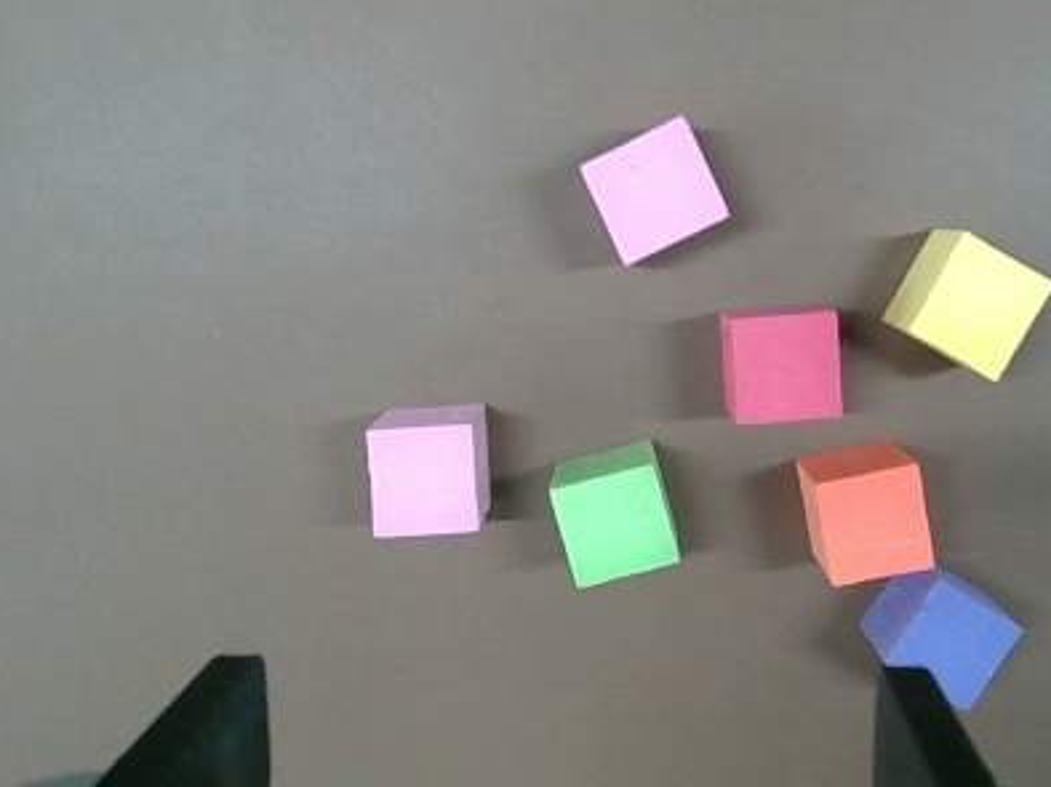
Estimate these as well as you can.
Question: left or right: which way does the pink block seen at (657, 190) go to reach the yellow cube seen at (969, 302)? Format: JSON
Answer: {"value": "right"}

Question: In the wrist camera image, does the yellow cube seen at (969, 302) need to be moved right or left to be at the pink-red block seen at (780, 350)? Format: JSON
Answer: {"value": "left"}

Question: If the robot picked up the pink block seen at (657, 190) and carried it over to the pink-red block seen at (780, 350), would it move up or down in the image? Format: JSON
Answer: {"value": "down"}

Question: In terms of width, is the pink-red block seen at (780, 350) smaller than 40 millimeters? Format: JSON
Answer: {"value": false}

Question: width of the pink block seen at (657, 190) more than 40 millimeters? Format: JSON
Answer: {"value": true}

